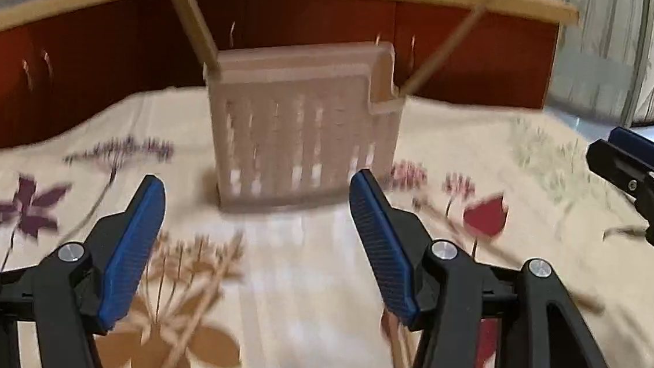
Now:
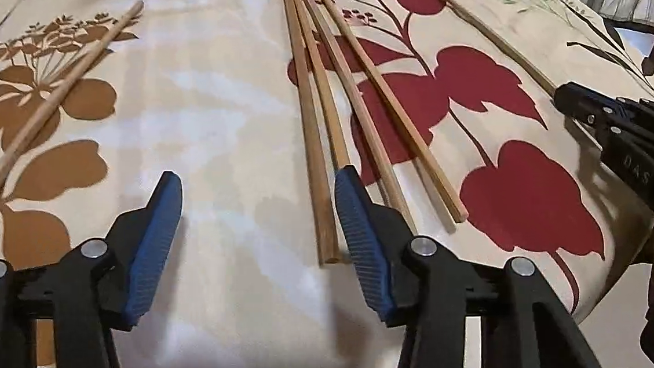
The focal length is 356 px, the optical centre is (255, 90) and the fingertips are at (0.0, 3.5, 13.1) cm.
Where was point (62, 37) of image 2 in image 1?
[168, 265]
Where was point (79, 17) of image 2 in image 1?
[178, 236]
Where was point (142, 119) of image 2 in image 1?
out of view
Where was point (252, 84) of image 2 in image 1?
[354, 339]
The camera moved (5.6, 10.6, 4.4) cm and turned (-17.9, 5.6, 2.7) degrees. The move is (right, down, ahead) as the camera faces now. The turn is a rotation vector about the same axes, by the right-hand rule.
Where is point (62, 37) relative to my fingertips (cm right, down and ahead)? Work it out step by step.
Same point in image 1: (168, 265)
Lens distortion: too large to triangulate
Depth by eye ≈ 25.7 cm
Right of the camera ≈ -15.8 cm
Down from the camera ≈ -4.3 cm
From the fingertips = (right, down, depth) − fingertips = (-15.8, -4.3, 25.7) − (0.0, 3.5, 13.1) = (-15.8, -7.8, 12.6) cm
Would closing now pinch that exact spot? no
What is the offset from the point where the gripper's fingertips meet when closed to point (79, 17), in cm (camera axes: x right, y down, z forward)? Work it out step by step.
Same point in image 1: (178, 236)
Lens distortion: too large to triangulate
Depth by eye ≈ 28.4 cm
Right of the camera ≈ -15.7 cm
Down from the camera ≈ -6.5 cm
From the fingertips = (right, down, depth) − fingertips = (-15.7, -6.5, 28.4) − (0.0, 3.5, 13.1) = (-15.7, -10.0, 15.3) cm
Would closing now pinch that exact spot? no
